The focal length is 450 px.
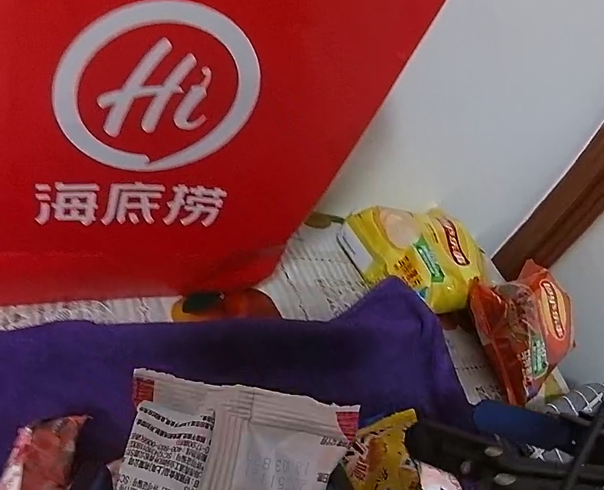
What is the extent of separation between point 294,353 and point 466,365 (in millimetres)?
199

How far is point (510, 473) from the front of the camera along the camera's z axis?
13.4 cm

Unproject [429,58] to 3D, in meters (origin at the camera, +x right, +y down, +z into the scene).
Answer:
(0.115, -0.166, 0.360)

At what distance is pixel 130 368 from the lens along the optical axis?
0.703ft

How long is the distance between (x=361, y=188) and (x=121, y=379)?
312mm

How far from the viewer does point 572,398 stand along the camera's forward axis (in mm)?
394

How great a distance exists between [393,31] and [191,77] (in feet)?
0.305

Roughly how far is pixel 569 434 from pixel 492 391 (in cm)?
19.2

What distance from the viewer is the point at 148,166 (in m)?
0.198

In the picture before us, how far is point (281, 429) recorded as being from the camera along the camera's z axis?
0.114m

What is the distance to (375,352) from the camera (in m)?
0.306

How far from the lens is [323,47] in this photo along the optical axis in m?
0.184

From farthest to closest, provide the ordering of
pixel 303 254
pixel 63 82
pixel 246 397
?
pixel 303 254, pixel 63 82, pixel 246 397

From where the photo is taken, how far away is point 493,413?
0.221 meters

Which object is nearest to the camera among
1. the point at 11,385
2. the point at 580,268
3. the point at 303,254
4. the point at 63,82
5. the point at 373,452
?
the point at 63,82

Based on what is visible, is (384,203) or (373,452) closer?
(373,452)

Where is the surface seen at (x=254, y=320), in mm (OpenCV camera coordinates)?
(-28, 44, 258)

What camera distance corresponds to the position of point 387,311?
0.326m

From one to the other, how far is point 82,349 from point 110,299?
2.55 inches

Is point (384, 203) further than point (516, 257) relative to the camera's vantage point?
No

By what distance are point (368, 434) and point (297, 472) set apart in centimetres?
14.2

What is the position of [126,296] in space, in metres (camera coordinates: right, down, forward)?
(-0.110, 0.031, 0.267)

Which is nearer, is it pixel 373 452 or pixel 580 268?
pixel 373 452
